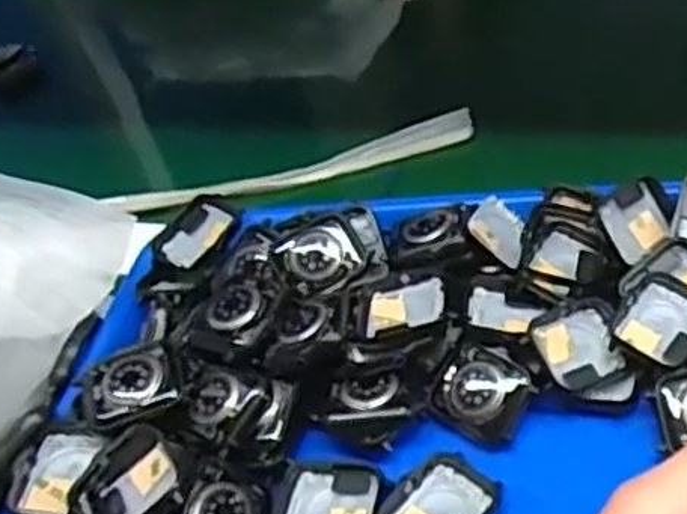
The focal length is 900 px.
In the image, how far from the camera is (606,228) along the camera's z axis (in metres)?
0.405

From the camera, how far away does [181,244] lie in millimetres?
501

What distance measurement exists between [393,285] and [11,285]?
0.180 metres

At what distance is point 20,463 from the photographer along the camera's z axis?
418 millimetres

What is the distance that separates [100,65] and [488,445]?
0.777 metres

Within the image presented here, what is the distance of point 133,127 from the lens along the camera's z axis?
42.49 inches

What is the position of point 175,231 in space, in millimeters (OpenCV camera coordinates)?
(-86, -15, 504)

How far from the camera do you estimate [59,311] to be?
47.4 centimetres

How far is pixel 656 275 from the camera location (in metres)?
0.397

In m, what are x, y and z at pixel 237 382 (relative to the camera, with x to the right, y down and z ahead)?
(-0.043, 0.053, 0.414)

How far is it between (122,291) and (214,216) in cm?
6.0

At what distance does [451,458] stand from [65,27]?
30.13 inches

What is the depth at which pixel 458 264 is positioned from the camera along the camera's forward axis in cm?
42.5

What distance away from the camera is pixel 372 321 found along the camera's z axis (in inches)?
16.64

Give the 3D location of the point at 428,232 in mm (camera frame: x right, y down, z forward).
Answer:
(43, -12, 440)

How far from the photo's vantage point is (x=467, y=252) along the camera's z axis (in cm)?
42.6
